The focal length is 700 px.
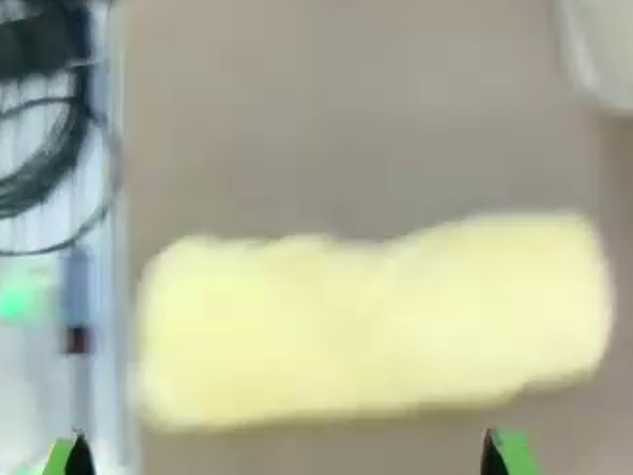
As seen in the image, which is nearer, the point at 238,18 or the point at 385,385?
the point at 385,385

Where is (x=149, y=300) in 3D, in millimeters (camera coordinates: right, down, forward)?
(-82, 31, 338)

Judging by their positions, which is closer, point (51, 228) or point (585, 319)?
point (585, 319)

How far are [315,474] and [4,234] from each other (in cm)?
36.8

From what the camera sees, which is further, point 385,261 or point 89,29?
point 89,29

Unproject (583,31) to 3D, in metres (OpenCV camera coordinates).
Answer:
(0.152, -0.116, 0.366)

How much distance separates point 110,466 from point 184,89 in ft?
1.04

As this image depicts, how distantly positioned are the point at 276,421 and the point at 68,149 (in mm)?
327

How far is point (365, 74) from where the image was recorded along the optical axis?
409 mm

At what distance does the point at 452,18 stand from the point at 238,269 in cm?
20.4

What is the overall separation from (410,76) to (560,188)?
0.11 m

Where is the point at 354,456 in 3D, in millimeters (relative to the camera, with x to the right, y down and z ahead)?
(21, 123, 379)

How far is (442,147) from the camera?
396 mm

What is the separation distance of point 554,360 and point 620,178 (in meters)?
0.13

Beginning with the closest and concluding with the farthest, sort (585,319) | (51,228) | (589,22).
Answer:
(585,319) < (589,22) < (51,228)

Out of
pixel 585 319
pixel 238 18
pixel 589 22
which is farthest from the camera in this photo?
pixel 238 18

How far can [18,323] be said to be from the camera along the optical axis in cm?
55.1

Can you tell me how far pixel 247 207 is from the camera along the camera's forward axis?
407 millimetres

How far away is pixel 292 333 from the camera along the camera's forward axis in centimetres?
32.5

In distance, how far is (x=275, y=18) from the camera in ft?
1.38

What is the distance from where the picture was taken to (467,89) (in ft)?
1.31

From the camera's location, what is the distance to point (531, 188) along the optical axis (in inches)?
15.20

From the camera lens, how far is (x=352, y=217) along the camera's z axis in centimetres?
39.8
